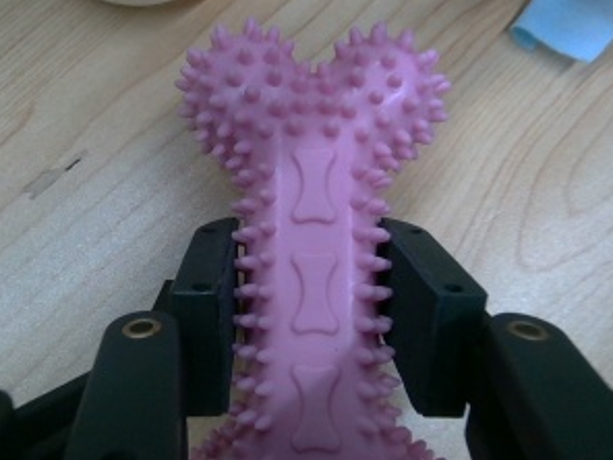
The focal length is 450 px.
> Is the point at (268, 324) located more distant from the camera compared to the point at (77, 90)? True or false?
False
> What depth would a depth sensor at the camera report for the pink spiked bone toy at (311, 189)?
~7.5 centimeters
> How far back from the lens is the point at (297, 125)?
~7.6 centimeters
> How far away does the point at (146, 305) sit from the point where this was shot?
~11.4 centimeters
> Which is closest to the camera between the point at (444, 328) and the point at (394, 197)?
The point at (444, 328)
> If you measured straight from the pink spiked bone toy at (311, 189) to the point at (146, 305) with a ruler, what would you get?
~6.3 centimeters
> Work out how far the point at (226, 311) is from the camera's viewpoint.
~7.6 centimeters
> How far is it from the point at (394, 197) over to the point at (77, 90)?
~9.5 centimeters
